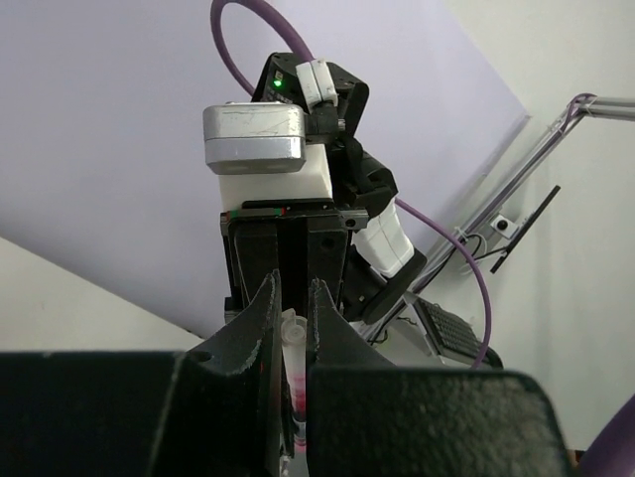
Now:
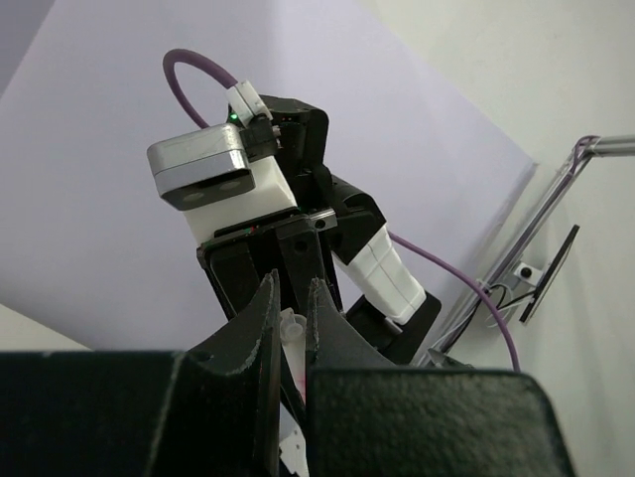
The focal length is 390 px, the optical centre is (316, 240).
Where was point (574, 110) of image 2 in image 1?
[577, 62]
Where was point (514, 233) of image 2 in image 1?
[497, 185]
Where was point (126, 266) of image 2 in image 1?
[107, 193]
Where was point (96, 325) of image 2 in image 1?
[78, 250]
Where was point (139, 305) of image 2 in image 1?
[121, 233]
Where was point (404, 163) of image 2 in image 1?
[399, 105]
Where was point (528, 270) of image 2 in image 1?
[504, 223]
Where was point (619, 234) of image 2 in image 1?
[593, 191]
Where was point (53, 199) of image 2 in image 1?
[24, 116]
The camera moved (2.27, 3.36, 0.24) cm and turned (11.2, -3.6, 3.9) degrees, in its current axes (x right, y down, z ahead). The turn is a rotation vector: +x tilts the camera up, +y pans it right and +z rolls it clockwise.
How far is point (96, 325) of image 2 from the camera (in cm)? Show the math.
Match in image 1: (78, 250)
Lens distortion: small
With the camera's turn undone = (78, 250) rotated by (-11.2, 3.6, -3.9) degrees = (108, 341)
Shift in y = 341 − 325 = 16 px
Pixels from centre = 341 − 240 = 101 px
Depth = (focal length × move down − pixels from centre × move ahead) ÷ shift = (390 × 3.36 − 101 × 0.24) ÷ 16 = (1310.4 − 24.24) ÷ 16 = 1286.16 ÷ 16 = 80.4 cm
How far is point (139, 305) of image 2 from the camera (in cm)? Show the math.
Match in image 1: (121, 233)
Lens distortion: small
With the camera's turn undone = (121, 233) rotated by (-11.2, 3.6, -3.9) degrees = (150, 321)
Shift in y = 321 − 305 = 16 px
Pixels from centre = 321 − 240 = 81 px
Depth = (focal length × move down − pixels from centre × move ahead) ÷ shift = (390 × 3.36 − 81 × 0.24) ÷ 16 = (1310.4 − 19.44) ÷ 16 = 1290.96 ÷ 16 = 80.7 cm
